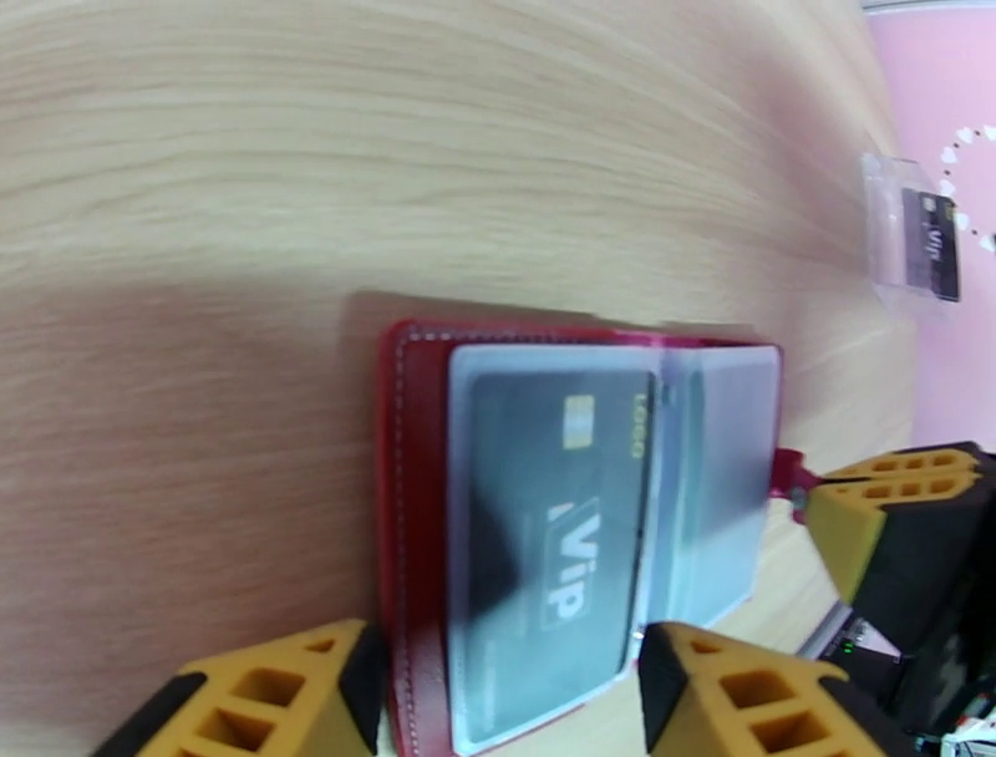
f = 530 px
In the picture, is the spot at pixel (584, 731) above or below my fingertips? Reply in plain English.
The spot at pixel (584, 731) appears below the fingertips in the picture.

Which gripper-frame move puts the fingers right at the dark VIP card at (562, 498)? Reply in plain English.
For the tool tip to get to the dark VIP card at (562, 498), move it 0.010 metres right, 0.016 metres up and 0.026 metres forward.

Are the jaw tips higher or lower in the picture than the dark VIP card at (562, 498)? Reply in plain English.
In the picture, the jaw tips appear lower than the dark VIP card at (562, 498).

